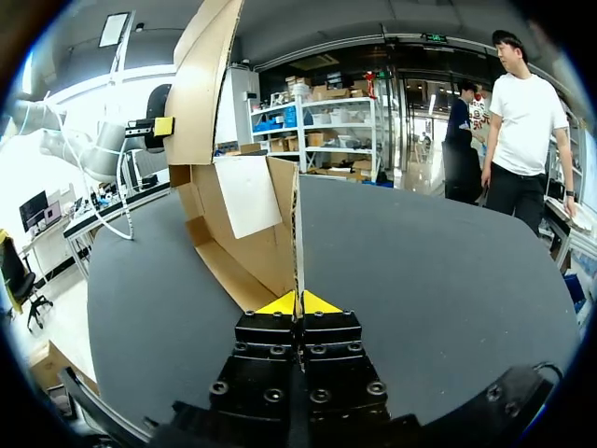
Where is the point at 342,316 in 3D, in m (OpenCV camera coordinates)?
(0.020, 0.043, 0.083)

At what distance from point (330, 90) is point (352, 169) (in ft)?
3.920

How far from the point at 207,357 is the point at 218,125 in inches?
163.68

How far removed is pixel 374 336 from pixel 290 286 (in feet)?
0.273

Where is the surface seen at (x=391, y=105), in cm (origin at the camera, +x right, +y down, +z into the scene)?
(118.9, -155.5, 202.1)

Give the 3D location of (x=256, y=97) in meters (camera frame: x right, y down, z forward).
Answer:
(-0.892, -2.557, 3.309)

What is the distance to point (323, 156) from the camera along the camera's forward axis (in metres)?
3.114

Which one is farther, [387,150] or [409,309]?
[387,150]

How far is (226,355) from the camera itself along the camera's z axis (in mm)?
126

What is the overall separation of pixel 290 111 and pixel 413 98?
3.011m

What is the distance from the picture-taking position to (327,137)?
2.739 metres

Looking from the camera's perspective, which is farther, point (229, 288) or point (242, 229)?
point (229, 288)

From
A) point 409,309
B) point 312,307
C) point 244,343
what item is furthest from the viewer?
point 409,309

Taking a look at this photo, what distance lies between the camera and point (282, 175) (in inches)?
4.33

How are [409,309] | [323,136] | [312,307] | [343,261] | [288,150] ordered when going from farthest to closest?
[288,150] > [323,136] > [343,261] > [409,309] > [312,307]

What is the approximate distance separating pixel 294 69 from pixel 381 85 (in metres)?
2.274

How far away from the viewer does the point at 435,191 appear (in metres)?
2.734

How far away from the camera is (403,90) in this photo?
10.711ft

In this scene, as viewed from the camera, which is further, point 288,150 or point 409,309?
point 288,150

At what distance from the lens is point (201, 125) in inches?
4.45

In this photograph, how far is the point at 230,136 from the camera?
10.982 feet

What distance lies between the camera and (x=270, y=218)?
4.67 inches

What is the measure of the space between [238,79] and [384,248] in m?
4.140
